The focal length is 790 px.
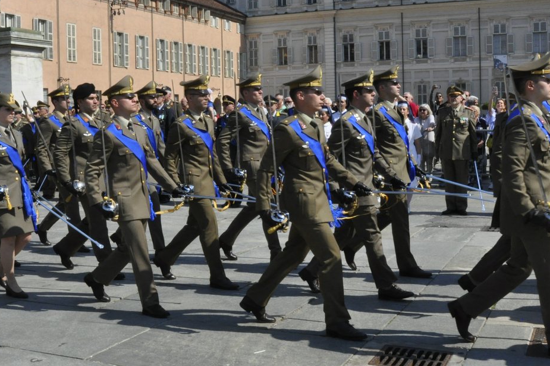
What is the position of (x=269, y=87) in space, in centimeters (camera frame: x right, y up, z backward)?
(-43, 762, -6257)

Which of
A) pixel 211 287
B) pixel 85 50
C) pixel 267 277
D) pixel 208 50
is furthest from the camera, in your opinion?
pixel 208 50

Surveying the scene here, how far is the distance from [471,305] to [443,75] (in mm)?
54342

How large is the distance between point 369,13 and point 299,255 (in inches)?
2184

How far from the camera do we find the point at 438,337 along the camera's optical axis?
5.95 metres

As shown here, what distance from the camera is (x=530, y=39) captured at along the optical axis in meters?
56.3

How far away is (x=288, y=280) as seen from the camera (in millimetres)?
8113

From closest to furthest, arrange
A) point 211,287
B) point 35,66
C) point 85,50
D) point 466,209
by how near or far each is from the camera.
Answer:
1. point 211,287
2. point 466,209
3. point 35,66
4. point 85,50

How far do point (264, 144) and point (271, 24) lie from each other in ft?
179

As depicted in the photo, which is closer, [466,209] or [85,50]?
[466,209]

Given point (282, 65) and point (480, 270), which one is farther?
point (282, 65)

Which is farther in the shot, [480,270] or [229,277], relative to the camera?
[229,277]

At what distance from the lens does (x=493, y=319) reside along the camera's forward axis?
639 centimetres

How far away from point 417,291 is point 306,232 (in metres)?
1.99

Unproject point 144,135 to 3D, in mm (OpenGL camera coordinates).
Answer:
(-1167, 419, -6979)

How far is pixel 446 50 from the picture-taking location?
58.0m

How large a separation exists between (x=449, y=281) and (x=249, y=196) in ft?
7.20

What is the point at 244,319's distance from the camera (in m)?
6.53

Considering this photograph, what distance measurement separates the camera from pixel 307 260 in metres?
9.10

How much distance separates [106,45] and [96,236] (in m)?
38.5

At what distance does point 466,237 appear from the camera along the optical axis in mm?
10562

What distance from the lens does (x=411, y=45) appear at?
58833 millimetres

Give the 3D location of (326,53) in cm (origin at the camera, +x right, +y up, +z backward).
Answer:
(393, 1001, -6087)
